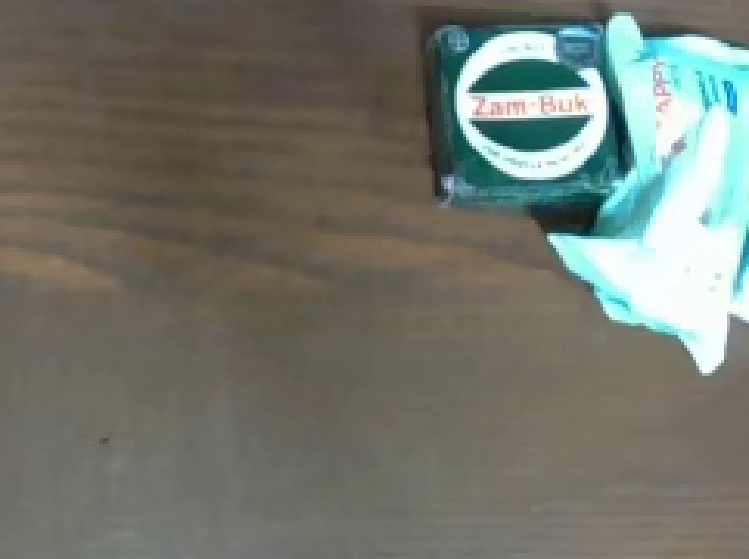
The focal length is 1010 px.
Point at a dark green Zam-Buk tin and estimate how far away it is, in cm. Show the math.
Location: (529, 144)
Opposite edges: (525, 27), (529, 207)
Size in pixels = √((529 - 525)² + (207 - 27)²) = 180 px
Real size ≈ 6.6 cm
Depth = focal length · real size / size in pixels = 1010 · 6.6 / 180 = 37.0 cm
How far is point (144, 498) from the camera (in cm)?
35.2
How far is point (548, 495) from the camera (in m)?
0.37
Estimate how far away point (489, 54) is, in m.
0.36
